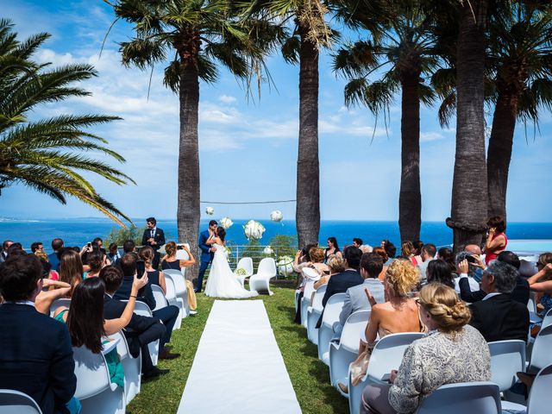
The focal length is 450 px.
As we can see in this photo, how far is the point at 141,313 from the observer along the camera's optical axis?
16.9 feet

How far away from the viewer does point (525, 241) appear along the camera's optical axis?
2134 cm

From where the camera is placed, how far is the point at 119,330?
4.31 m

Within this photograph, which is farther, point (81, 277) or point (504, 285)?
point (81, 277)

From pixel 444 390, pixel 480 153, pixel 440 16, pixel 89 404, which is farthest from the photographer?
pixel 440 16

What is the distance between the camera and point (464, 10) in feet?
31.4

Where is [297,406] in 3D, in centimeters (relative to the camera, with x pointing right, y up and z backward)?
(22, -204, -464)

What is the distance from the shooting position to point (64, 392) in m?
2.82

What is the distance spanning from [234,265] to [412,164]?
7.99 metres

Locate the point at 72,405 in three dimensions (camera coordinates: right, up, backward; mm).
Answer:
(-1428, -1392, -3170)

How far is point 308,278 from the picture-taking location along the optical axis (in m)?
8.07

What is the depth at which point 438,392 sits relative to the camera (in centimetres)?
254

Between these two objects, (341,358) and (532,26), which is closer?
(341,358)

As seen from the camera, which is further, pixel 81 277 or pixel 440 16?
pixel 440 16

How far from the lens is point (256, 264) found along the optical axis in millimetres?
18109

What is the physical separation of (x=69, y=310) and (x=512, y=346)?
11.6ft

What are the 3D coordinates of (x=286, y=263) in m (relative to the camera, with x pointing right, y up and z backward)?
(0.36, -1.87, -14.95)

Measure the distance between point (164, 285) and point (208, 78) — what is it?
30.4 ft

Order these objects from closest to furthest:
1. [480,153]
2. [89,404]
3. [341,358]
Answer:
[89,404], [341,358], [480,153]

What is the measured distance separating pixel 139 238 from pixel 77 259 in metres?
13.1

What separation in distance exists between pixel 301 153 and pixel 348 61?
3802mm

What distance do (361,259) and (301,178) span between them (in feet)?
22.7

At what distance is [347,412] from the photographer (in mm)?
4496
